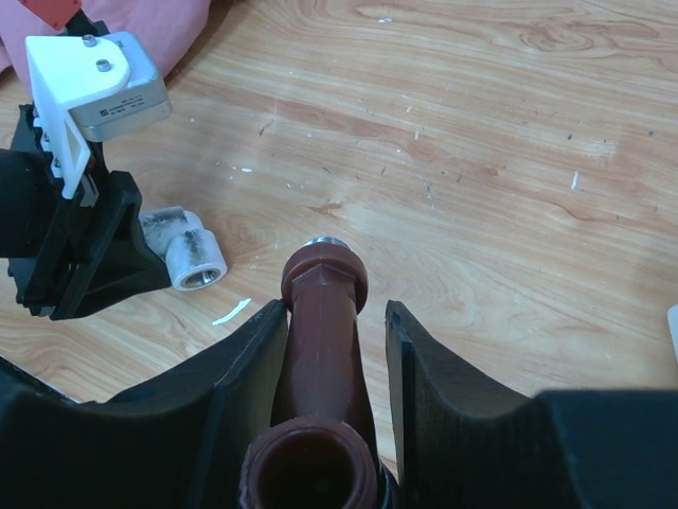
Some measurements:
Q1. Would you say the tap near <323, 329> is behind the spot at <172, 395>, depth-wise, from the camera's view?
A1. yes

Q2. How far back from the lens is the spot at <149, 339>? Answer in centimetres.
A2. 34.2 centimeters

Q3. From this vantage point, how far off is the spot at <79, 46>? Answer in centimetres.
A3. 19.9 centimeters

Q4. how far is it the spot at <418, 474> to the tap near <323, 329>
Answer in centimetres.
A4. 4.5 centimeters

